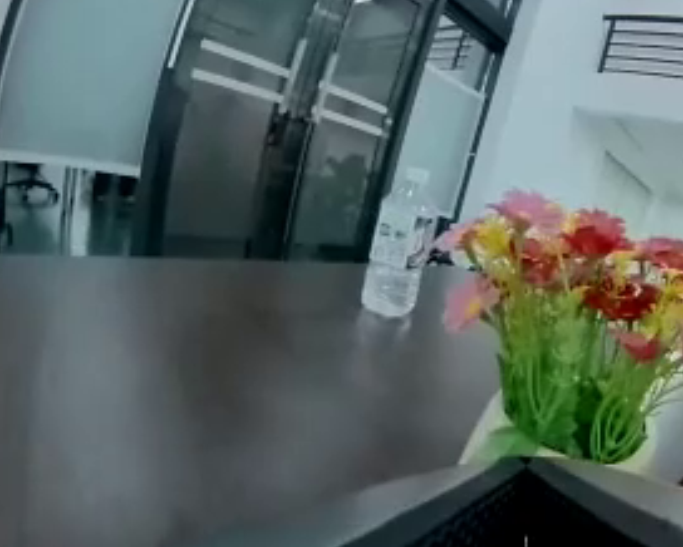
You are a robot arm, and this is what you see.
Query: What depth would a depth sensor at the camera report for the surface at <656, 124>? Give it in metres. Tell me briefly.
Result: The surface at <656, 124> sits 2.954 meters from the camera.
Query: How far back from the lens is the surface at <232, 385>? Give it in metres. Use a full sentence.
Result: The distance from the camera to the surface at <232, 385> is 0.315 meters.
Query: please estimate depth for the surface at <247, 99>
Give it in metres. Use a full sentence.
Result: The distance from the camera to the surface at <247, 99> comes out to 2.393 meters.
